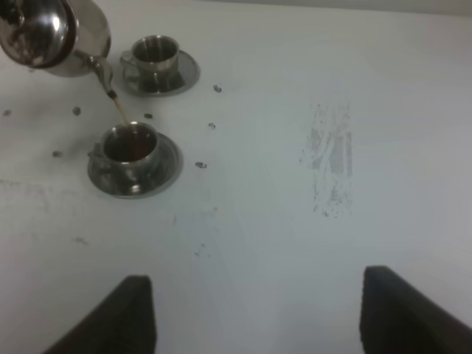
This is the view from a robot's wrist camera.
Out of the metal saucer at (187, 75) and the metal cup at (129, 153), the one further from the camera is the metal saucer.
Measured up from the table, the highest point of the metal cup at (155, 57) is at 43 mm.
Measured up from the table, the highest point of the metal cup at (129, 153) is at 42 mm.
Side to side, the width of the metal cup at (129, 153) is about 59 mm.
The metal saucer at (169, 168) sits 469 mm from the camera.
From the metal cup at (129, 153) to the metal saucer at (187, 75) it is 162 mm.
